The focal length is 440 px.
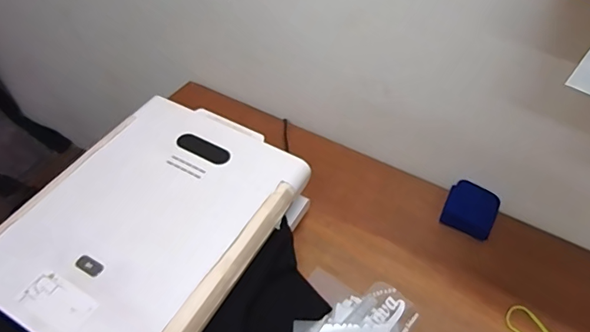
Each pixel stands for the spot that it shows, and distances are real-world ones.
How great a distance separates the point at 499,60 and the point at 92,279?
89.3 cm

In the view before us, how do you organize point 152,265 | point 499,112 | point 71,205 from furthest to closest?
1. point 499,112
2. point 71,205
3. point 152,265

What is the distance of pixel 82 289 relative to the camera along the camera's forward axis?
69.4 centimetres

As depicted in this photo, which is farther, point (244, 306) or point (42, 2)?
point (42, 2)

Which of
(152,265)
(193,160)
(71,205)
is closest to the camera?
(152,265)

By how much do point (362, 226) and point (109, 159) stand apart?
55.3 cm

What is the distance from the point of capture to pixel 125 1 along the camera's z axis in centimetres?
167.8

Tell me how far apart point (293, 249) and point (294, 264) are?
0.03 metres

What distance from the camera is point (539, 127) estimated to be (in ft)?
3.15

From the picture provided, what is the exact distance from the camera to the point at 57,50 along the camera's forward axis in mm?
1774

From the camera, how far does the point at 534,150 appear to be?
982 mm

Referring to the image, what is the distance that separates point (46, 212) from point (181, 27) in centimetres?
122.4

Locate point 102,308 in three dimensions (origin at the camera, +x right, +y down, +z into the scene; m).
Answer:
(-0.295, 0.218, 0.682)

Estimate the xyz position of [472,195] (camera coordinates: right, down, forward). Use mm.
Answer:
(413, 68, 1033)

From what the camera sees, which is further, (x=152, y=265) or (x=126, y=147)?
(x=126, y=147)

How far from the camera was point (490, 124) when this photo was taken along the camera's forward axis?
99.8 centimetres

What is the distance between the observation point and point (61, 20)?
65.39 inches

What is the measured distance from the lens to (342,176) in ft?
3.57

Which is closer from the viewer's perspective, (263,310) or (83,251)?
(83,251)

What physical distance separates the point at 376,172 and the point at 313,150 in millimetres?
170

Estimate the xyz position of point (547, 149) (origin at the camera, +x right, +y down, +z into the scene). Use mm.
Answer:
(551, -37, 970)

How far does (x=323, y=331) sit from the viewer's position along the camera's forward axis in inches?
32.87

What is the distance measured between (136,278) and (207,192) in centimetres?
20.1
